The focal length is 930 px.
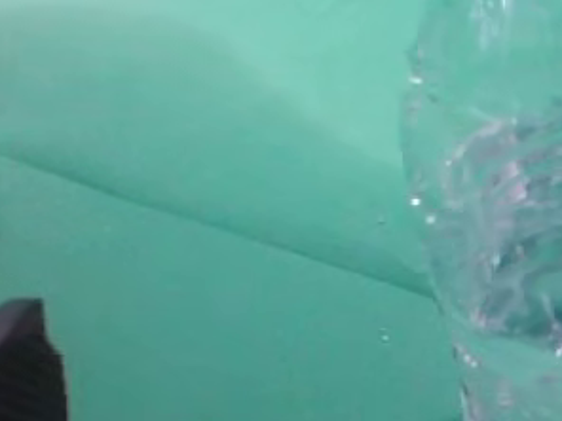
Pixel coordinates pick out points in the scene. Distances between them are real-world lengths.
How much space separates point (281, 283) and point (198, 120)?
0.100 m

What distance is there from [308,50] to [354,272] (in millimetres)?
131

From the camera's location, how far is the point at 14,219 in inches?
13.94

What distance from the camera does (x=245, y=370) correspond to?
28.1 cm

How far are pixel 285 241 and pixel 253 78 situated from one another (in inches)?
3.90

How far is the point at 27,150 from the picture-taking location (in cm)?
38.6

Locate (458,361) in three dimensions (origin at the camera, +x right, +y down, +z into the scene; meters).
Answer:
(0.048, 0.040, 0.254)

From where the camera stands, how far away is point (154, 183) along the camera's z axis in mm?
353

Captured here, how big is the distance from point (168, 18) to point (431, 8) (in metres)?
0.128

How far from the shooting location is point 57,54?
0.438 metres

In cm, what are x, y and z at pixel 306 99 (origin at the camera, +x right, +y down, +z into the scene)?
(1.0, -4.4, 36.9)

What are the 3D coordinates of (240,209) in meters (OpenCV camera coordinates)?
(-0.014, -0.001, 0.331)

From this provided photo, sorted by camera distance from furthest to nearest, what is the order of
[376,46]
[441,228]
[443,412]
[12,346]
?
[376,46]
[441,228]
[443,412]
[12,346]

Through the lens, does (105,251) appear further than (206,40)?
No

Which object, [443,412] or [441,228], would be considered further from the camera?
[441,228]

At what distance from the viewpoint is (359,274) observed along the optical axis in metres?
0.295

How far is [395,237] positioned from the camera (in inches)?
11.85

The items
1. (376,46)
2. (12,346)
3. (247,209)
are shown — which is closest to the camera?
(12,346)

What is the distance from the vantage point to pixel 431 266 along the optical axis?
0.896 ft

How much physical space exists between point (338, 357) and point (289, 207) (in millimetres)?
68

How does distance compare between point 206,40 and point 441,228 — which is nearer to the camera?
point 441,228

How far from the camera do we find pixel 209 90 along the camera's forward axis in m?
0.389

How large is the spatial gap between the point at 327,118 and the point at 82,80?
12.1 cm
